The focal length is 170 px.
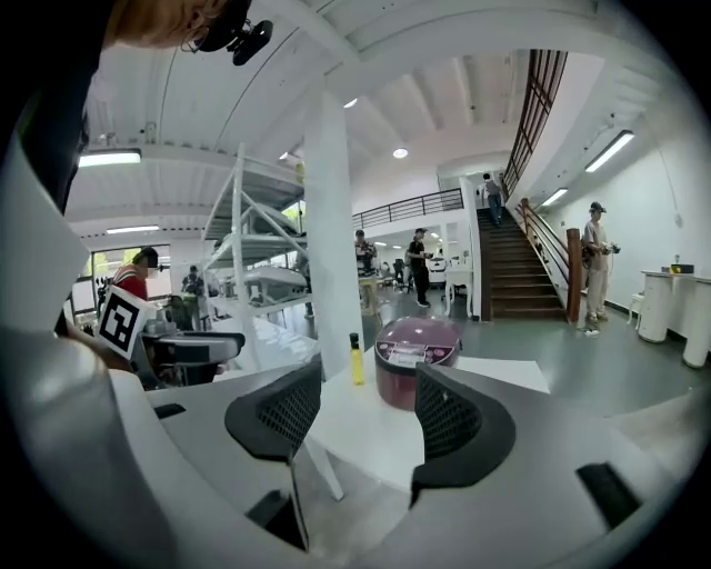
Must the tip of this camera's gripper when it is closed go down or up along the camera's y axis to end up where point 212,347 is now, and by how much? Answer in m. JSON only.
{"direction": "down", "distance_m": 0.021}

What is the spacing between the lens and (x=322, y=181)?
959 millimetres

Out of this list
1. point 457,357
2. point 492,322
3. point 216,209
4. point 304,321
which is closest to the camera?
point 457,357

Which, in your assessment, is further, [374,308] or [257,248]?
[374,308]

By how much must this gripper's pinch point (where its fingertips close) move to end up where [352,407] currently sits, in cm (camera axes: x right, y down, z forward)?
(-3.0, 35.3, 36.6)

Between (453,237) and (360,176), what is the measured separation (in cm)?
530.2

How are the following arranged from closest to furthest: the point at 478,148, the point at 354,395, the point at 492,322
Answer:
the point at 354,395 < the point at 492,322 < the point at 478,148

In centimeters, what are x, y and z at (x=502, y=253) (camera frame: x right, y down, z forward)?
(301.3, -63.2, 301.1)

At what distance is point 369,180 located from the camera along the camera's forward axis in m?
7.274

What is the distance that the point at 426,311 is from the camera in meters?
3.115

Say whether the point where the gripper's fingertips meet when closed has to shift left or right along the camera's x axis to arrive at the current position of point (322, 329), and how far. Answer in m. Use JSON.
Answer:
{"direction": "left", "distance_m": 0.270}

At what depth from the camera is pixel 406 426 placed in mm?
377

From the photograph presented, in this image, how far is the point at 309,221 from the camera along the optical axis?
1.039m

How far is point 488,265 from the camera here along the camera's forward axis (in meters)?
2.037

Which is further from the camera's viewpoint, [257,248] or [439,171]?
[439,171]

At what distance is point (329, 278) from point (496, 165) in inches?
305.43

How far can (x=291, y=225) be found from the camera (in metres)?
1.120

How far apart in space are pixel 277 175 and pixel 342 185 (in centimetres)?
45.7

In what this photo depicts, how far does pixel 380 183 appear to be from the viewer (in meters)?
7.043

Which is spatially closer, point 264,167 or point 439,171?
point 264,167

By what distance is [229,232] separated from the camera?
5.319 feet

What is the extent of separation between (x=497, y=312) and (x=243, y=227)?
317.7 cm

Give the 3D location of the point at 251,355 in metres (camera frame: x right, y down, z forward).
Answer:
(-0.630, 0.404, 0.793)

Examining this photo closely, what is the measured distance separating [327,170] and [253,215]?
0.544 metres

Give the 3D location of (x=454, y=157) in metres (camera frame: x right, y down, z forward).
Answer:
(3.610, -5.007, 5.257)

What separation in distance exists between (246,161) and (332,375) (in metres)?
1.505

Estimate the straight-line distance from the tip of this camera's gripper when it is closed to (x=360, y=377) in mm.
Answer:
563
